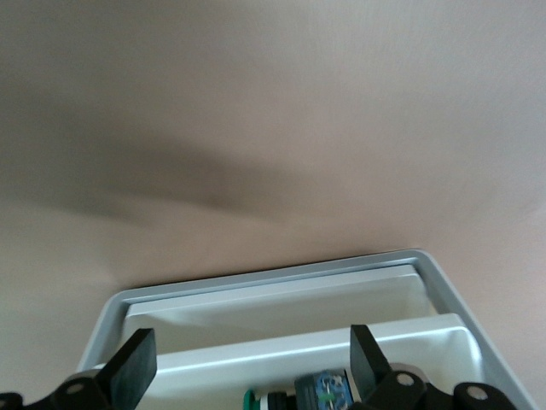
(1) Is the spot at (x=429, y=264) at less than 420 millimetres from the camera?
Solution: yes
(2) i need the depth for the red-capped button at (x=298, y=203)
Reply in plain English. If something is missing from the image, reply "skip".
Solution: skip
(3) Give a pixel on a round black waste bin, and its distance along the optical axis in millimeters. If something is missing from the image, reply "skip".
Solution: skip
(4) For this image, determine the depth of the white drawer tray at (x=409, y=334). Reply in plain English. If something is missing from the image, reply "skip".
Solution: I'd say 210 millimetres.
